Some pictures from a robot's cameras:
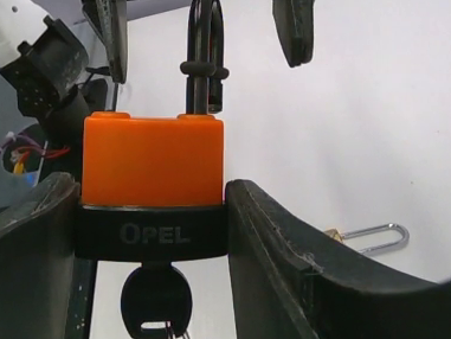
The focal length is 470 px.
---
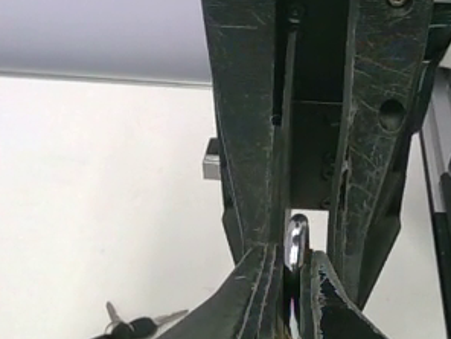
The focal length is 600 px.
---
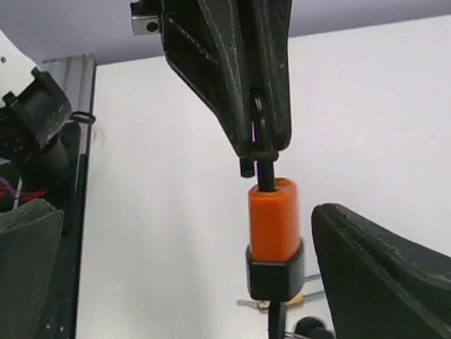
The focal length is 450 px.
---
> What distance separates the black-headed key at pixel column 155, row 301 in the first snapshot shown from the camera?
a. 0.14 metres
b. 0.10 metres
a
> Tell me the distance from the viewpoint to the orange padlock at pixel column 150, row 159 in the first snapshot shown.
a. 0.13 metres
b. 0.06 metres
a
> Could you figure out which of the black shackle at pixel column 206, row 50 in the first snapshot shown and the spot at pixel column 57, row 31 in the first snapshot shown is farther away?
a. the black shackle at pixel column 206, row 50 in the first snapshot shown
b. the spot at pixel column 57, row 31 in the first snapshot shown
b
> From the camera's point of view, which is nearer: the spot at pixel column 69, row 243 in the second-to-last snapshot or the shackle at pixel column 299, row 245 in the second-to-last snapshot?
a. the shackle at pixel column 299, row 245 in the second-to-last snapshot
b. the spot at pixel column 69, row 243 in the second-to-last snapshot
a
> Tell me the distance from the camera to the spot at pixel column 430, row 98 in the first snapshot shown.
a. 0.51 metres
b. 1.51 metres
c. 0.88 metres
a
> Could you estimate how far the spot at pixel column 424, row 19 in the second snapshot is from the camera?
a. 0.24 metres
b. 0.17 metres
b
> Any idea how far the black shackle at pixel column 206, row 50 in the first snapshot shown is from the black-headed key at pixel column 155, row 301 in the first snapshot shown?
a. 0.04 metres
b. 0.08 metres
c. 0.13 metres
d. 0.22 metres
b
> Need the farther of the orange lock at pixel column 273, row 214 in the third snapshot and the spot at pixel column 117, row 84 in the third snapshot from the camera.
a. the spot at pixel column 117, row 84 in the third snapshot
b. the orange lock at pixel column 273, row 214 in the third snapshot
a
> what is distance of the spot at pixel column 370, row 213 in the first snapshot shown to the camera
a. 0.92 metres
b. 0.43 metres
b
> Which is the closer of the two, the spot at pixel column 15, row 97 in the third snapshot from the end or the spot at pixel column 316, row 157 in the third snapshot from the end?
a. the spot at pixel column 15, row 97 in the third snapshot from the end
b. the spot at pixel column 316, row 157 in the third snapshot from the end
b
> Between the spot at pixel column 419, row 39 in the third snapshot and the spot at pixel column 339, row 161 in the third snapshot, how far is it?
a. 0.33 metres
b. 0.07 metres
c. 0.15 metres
a
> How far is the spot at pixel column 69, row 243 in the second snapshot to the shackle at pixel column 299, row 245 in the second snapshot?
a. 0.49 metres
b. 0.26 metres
a
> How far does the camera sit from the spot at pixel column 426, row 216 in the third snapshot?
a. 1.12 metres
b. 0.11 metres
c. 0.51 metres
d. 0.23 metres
c
